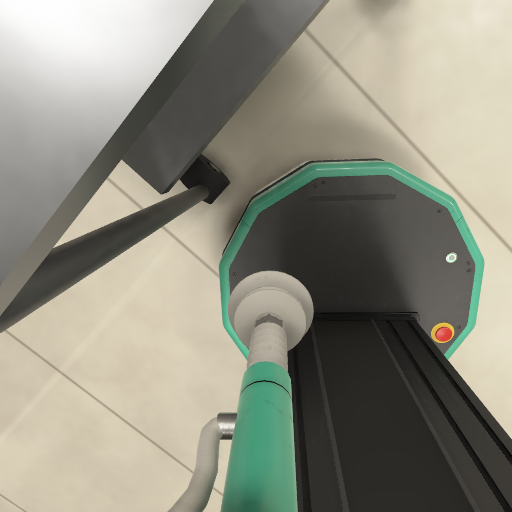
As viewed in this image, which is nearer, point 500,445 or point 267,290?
point 267,290

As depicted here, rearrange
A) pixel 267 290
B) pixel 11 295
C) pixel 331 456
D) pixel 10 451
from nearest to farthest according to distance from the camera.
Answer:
1. pixel 11 295
2. pixel 267 290
3. pixel 331 456
4. pixel 10 451

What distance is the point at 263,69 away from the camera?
504 millimetres

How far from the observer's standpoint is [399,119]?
87.9 cm

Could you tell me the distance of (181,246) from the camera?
1.00m

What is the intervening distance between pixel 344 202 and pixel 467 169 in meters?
0.43

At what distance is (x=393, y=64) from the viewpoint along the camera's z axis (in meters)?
0.85

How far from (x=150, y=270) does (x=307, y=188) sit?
1.809ft

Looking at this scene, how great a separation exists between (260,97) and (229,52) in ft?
1.31

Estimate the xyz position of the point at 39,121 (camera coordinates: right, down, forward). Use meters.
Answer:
(-0.062, -0.039, 0.104)

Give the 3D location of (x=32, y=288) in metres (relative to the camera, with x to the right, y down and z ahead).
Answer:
(-0.151, 0.022, 0.243)

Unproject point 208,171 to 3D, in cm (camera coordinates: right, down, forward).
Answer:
(-11.0, -19.6, 83.3)

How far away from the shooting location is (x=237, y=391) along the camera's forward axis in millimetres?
1128

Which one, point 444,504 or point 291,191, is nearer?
point 444,504

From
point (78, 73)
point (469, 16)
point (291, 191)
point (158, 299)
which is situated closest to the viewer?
point (78, 73)

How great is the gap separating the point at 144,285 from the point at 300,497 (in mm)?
785

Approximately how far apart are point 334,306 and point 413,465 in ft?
1.24

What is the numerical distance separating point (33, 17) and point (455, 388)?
2.047ft

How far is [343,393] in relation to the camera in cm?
52.6

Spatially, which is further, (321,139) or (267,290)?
(321,139)

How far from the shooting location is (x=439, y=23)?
0.82 metres

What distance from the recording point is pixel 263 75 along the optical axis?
521 mm

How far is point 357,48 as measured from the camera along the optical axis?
2.760 feet
